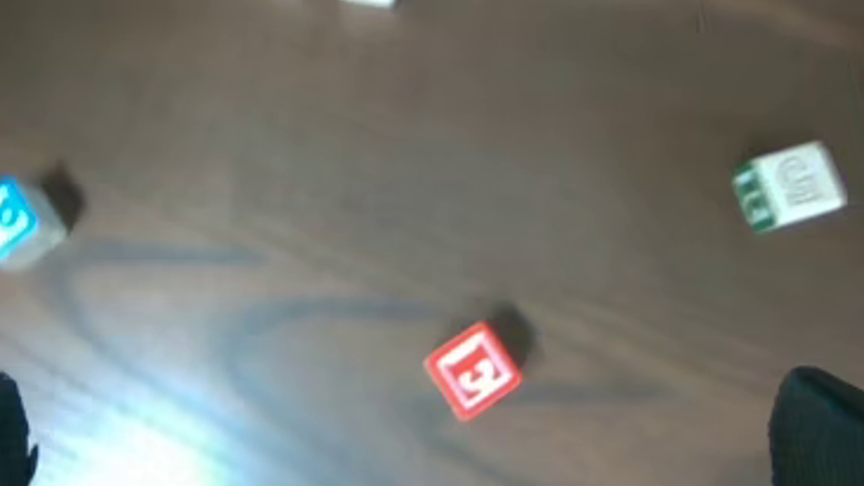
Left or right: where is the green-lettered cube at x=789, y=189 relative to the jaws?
right

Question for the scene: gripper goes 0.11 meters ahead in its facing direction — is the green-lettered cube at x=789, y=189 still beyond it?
yes

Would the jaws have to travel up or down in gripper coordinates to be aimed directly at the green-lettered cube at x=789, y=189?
down

